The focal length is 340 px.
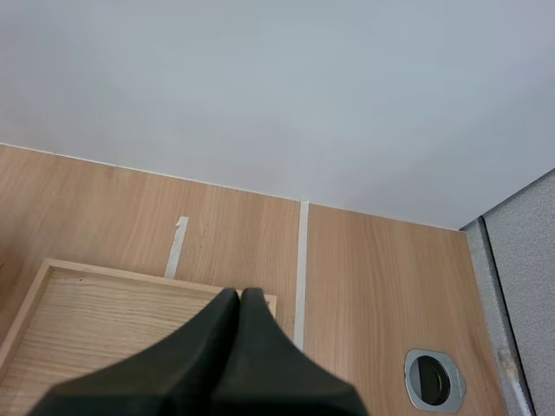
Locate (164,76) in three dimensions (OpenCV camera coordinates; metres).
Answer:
(-0.112, -0.131, 0.325)

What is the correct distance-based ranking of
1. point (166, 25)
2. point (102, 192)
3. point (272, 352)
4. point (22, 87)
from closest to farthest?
point (272, 352) → point (166, 25) → point (22, 87) → point (102, 192)

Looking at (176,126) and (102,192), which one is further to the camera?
(102,192)

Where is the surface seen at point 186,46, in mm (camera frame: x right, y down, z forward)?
(-83, -146, 294)

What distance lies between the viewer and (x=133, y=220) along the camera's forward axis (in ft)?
1.41

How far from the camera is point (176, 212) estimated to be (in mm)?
448

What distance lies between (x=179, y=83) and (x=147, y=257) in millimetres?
210

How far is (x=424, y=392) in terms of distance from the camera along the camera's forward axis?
1.325ft

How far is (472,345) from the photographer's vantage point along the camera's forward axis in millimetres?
446

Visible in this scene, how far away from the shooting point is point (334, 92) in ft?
1.07

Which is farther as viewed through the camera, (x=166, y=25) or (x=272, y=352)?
(x=166, y=25)

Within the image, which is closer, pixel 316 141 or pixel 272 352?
pixel 272 352

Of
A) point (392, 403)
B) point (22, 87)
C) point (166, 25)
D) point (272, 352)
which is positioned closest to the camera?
point (272, 352)

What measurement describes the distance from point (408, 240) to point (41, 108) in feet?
1.67

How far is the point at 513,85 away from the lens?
303 mm

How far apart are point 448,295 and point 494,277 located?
71 millimetres

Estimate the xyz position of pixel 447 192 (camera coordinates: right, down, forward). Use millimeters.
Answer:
(227, -25, 454)

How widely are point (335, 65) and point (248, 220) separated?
0.783 ft

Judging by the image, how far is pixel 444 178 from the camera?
427 mm

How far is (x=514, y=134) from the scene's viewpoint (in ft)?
1.16

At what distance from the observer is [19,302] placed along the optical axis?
359 mm

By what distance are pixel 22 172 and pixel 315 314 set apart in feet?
1.37

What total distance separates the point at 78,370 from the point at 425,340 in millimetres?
405
